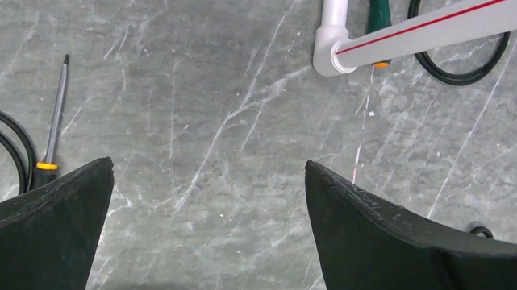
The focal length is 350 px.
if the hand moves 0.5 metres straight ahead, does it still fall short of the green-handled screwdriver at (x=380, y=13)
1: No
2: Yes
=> 1
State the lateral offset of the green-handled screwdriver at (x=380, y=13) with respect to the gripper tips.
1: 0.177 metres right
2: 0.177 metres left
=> 1
